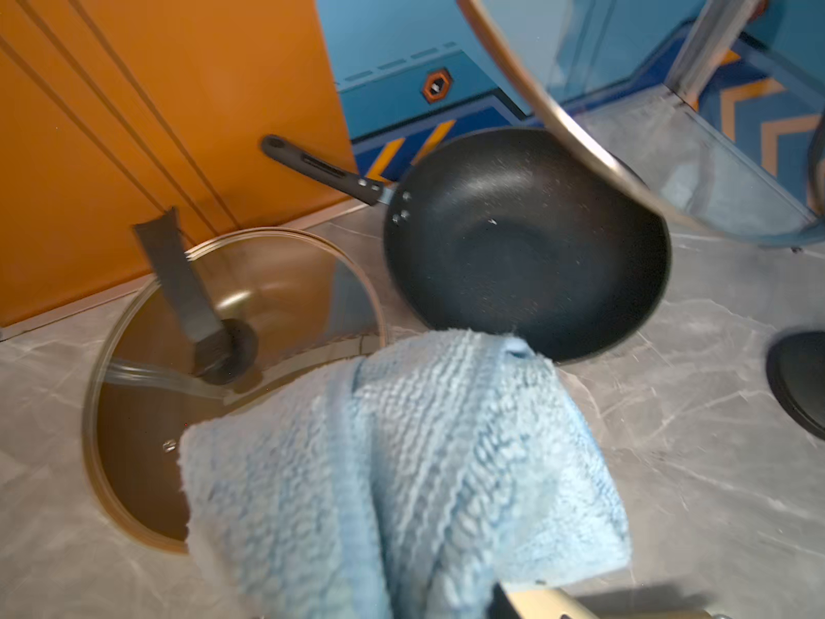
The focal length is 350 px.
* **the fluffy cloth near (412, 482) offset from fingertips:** 0.002 m right; 0.026 m up; 0.015 m back
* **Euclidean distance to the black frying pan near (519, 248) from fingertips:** 0.433 m
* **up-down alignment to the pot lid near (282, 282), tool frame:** 0.084 m down
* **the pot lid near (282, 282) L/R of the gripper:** left
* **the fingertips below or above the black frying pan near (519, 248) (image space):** below
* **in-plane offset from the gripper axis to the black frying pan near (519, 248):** 0.165 m right; 0.063 m down
